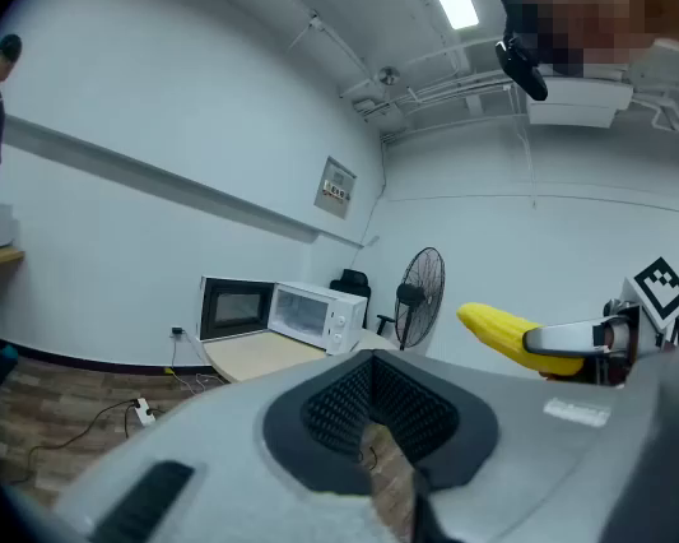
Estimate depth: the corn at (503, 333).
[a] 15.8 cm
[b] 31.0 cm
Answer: [a]
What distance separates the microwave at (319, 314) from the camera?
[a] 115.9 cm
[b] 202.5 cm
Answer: [a]
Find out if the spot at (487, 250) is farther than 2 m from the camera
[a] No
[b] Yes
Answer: [a]
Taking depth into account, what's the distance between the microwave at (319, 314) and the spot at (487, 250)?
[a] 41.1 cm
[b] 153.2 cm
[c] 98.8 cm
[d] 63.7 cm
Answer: [b]
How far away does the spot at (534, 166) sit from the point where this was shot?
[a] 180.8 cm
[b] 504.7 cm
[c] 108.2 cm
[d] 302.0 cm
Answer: [c]
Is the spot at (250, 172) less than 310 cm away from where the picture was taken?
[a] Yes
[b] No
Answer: [a]
